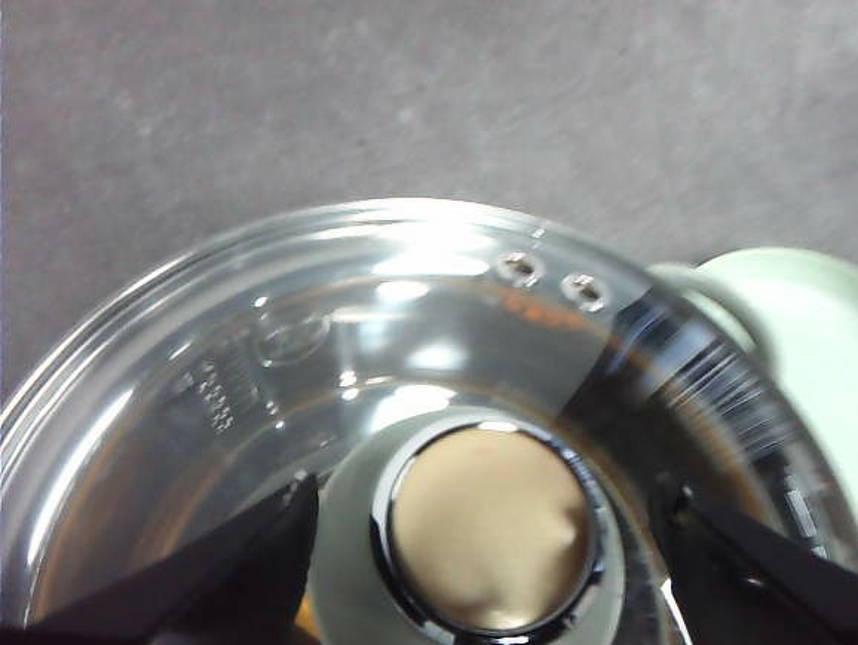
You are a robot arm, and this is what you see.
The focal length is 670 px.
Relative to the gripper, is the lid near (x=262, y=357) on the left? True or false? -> true
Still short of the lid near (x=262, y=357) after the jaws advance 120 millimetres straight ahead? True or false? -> false
